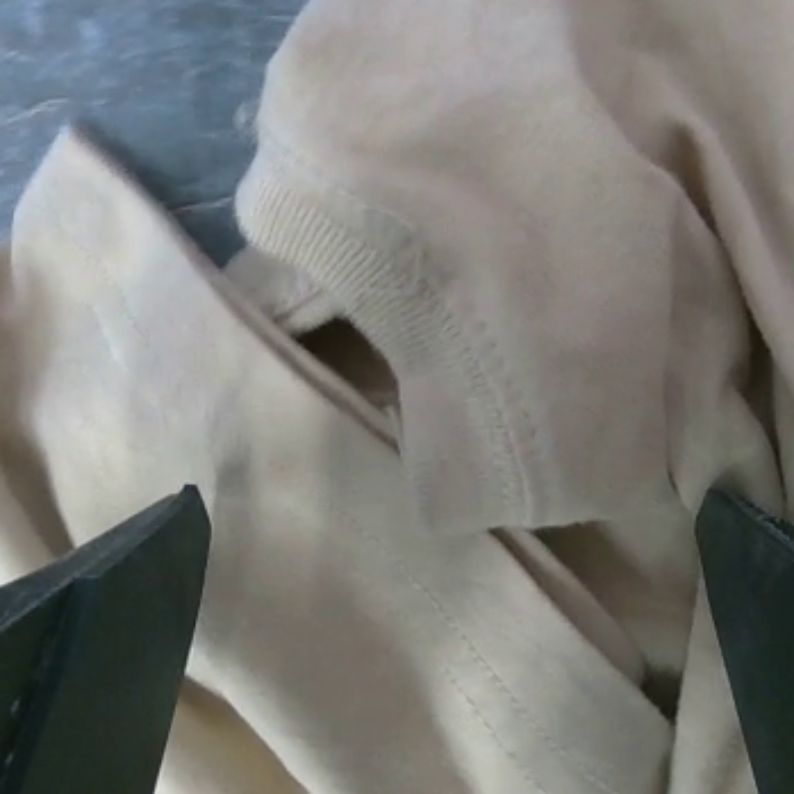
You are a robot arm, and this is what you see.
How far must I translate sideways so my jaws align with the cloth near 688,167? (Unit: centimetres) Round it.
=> right by 4 cm
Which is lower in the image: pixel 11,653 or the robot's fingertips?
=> pixel 11,653
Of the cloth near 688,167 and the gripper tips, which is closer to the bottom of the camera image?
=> the gripper tips
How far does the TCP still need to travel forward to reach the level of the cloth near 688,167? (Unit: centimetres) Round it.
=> approximately 3 cm
